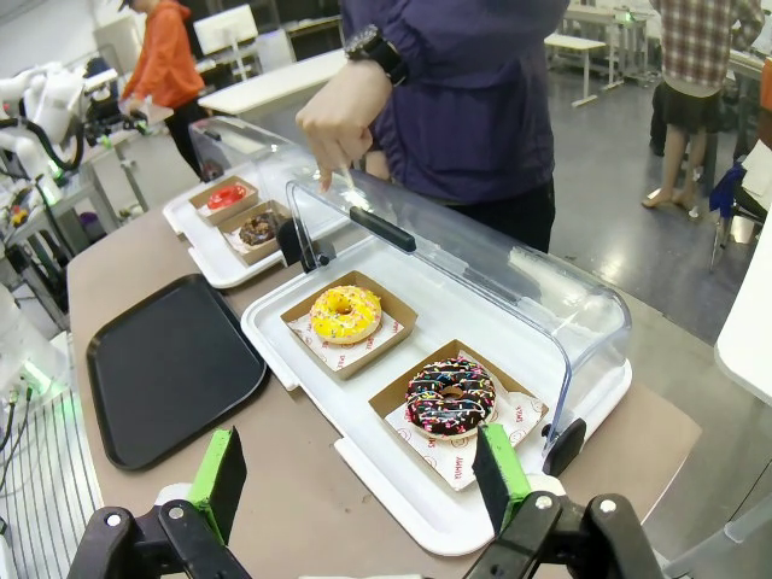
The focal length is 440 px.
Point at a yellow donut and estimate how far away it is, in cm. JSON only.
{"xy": [346, 313], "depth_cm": 58.4}
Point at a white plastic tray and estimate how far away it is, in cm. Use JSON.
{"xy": [446, 521], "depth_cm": 36.8}
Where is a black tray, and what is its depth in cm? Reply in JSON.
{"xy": [173, 364], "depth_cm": 58.8}
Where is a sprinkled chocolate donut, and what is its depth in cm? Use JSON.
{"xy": [451, 395], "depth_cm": 43.8}
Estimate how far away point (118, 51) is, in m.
3.441
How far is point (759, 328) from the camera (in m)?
0.452
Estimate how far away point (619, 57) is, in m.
3.507
